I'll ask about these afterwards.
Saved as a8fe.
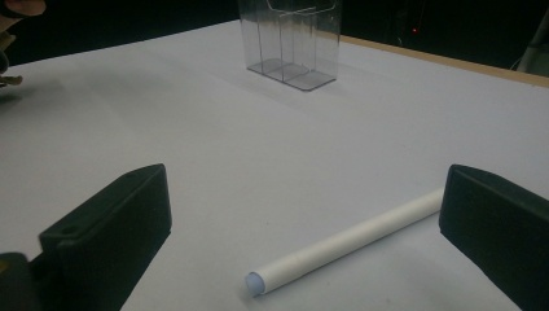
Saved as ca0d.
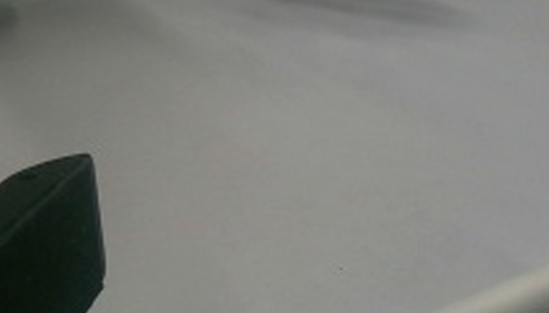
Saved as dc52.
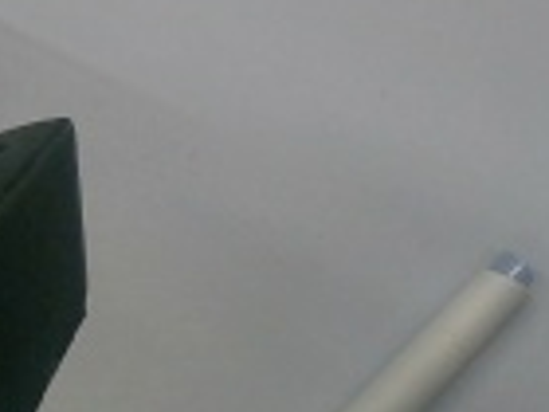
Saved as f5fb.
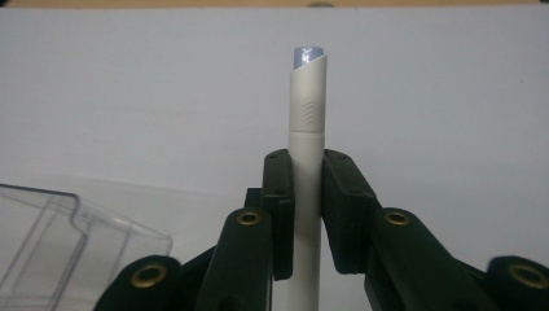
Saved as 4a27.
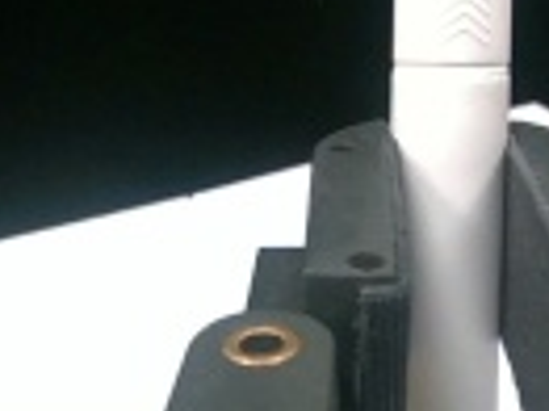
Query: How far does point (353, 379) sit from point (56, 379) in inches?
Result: 13.4 inches.
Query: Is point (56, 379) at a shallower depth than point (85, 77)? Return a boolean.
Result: True
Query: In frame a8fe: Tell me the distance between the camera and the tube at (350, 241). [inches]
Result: 6.1 inches.
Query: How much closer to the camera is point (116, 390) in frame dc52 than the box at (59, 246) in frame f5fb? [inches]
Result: 1.4 inches.
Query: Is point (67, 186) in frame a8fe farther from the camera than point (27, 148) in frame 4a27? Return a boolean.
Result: False
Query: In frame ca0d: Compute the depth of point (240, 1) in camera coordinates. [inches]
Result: 14.8 inches.
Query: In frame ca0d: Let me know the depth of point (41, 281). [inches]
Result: 2.9 inches.
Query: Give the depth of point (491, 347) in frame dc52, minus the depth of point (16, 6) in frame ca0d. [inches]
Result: -8.2 inches.
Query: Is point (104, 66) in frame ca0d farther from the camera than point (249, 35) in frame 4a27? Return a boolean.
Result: False
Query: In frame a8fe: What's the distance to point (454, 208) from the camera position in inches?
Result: 3.2 inches.
